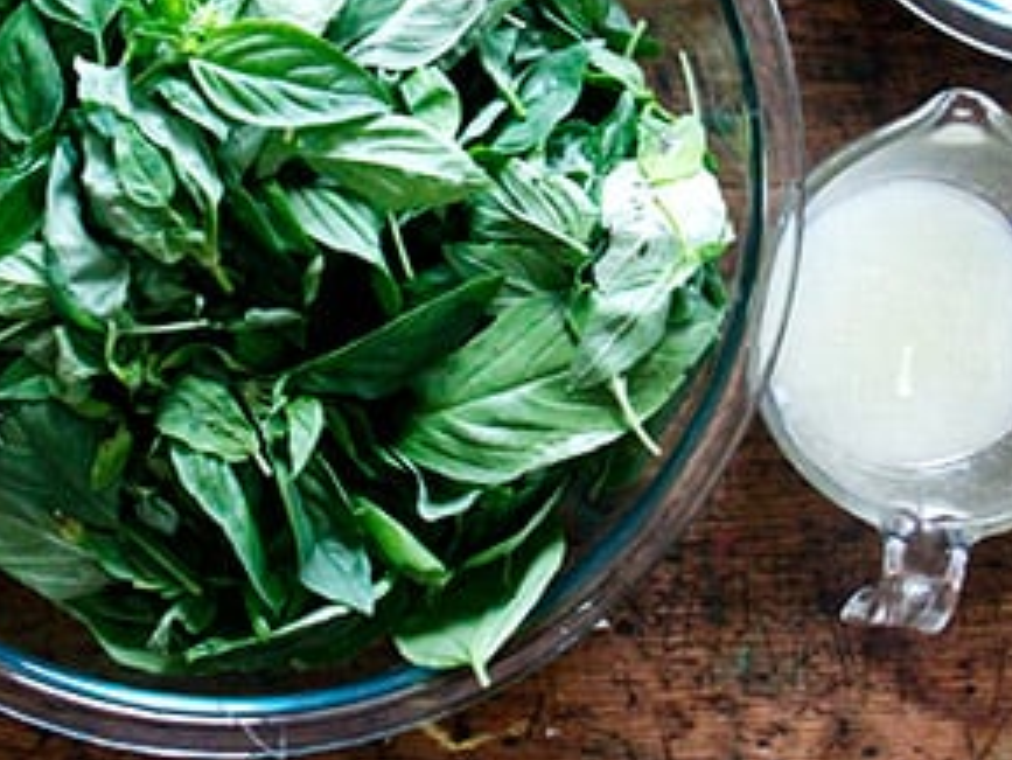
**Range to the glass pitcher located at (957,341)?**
91 centimeters.

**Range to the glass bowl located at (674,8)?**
88 centimeters.

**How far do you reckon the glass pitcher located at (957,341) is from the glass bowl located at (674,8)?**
12 centimeters.

